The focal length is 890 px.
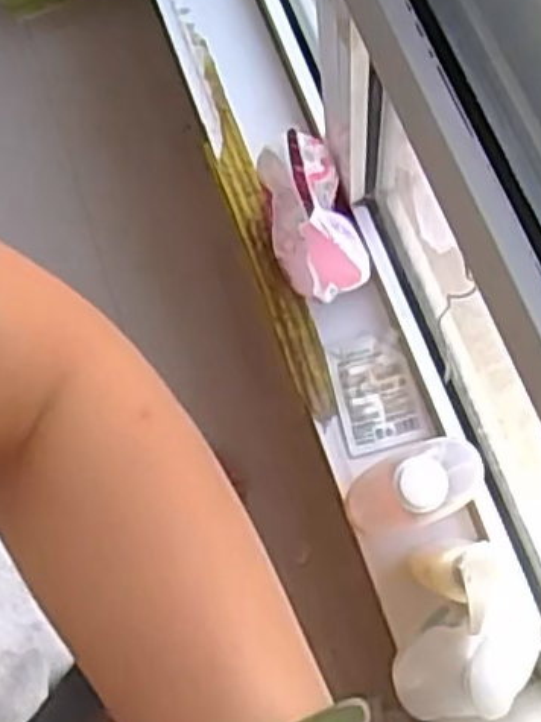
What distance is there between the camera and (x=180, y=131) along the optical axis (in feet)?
4.836

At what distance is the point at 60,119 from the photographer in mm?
1619

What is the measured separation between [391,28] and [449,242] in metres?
0.514

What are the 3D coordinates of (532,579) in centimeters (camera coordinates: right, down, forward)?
(24.5, 19.9, 86.3)

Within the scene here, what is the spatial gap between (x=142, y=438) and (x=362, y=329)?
71.1cm

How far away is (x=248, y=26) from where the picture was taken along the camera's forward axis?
1090 mm

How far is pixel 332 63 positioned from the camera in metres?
0.963

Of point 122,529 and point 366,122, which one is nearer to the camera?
point 122,529

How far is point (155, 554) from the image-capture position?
0.277 metres

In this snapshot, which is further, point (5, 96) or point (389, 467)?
point (5, 96)

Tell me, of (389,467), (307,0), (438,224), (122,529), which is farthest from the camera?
(307,0)

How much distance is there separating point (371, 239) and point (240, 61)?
1.013 feet

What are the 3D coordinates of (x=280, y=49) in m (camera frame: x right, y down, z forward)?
(0.011, -0.383, 1.051)

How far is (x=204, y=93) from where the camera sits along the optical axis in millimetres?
1059

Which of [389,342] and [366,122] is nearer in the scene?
[366,122]

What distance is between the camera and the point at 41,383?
0.277 m

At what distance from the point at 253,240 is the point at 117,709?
77.4cm

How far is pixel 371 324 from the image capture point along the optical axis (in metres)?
0.977

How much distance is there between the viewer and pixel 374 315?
98.0 centimetres

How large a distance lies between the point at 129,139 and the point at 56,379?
1.345m

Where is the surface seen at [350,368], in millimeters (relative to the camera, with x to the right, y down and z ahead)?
(86, 6, 970)

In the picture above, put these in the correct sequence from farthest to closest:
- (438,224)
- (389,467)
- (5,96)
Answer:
(5,96) → (438,224) → (389,467)

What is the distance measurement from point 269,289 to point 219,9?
0.391 meters
